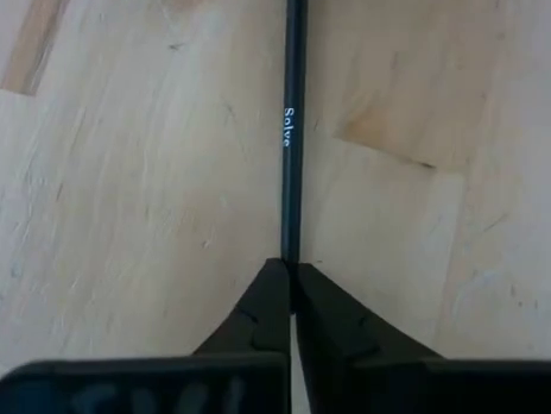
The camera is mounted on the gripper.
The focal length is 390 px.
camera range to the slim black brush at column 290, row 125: 0.08 m
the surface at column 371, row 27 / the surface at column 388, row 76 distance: 0.01 m
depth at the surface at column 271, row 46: 0.08 m
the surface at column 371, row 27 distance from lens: 0.09 m
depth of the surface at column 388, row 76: 0.08 m
